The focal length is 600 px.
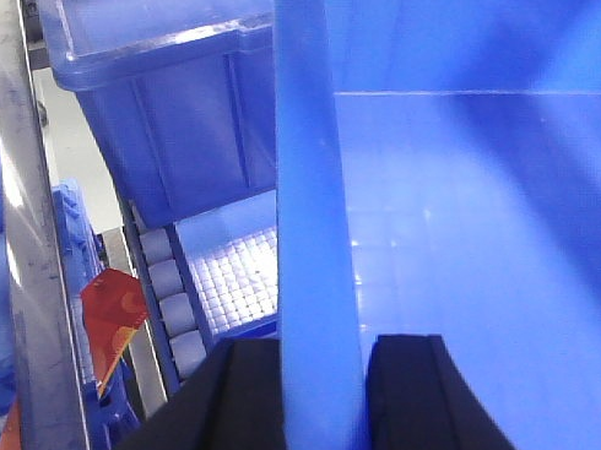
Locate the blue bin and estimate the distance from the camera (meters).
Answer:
(529, 239), 0.311 meters

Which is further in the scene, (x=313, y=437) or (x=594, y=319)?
(x=594, y=319)

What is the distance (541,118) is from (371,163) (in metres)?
0.111

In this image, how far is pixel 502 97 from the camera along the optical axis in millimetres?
361

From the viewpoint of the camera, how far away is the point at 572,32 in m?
0.346

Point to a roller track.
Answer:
(167,287)

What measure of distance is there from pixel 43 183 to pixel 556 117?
40.0 cm

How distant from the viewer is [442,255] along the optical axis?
29.8 centimetres

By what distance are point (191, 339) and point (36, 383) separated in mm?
130

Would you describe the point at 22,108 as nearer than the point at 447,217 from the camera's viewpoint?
No

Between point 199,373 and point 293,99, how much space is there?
8.6 cm

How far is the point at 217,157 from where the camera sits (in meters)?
0.498

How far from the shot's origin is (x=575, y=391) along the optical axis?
0.271 meters

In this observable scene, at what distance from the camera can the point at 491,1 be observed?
0.327 m

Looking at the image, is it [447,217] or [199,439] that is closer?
[199,439]

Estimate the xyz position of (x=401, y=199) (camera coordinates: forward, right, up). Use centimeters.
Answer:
(31.9, 5.4, 1.4)

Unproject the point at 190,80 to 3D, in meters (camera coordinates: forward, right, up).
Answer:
(0.421, -0.077, 0.102)

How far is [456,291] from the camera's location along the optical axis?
0.951 ft

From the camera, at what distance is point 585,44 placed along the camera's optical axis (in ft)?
1.155
